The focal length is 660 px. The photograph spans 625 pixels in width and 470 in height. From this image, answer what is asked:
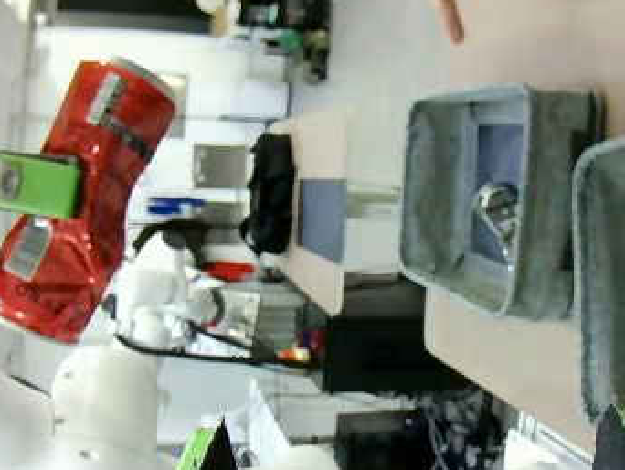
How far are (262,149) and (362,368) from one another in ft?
3.366

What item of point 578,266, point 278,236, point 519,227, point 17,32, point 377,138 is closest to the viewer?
point 578,266

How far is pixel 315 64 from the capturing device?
5112 millimetres

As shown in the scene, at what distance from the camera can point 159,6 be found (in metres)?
5.535

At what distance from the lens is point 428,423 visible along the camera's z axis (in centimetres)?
287.6

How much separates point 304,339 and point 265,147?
2.699 feet

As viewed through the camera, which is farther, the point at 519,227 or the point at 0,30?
the point at 0,30

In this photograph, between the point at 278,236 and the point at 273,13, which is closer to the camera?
the point at 278,236

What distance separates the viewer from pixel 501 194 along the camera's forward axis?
2.341ft

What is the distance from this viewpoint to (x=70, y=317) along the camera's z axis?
0.898 feet

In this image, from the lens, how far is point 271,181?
2493 mm

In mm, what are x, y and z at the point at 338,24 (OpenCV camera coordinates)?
(179, -1548, 4748)

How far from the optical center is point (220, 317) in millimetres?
2216

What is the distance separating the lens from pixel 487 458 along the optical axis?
2420mm

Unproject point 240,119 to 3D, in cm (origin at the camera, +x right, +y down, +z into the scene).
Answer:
(-67.7, -106.8, 612.1)

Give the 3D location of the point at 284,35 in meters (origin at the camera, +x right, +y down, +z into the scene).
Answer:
(-0.244, -1.611, 5.243)

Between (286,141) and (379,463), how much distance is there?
142.9 centimetres

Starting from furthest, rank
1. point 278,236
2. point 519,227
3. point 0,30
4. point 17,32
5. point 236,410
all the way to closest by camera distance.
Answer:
point 17,32 > point 0,30 > point 236,410 > point 278,236 > point 519,227

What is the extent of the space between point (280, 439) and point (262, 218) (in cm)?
85.9

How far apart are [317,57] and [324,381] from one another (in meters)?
3.724

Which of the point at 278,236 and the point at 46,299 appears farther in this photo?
the point at 278,236

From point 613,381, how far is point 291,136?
83.83 inches

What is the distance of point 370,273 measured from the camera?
2.193 meters
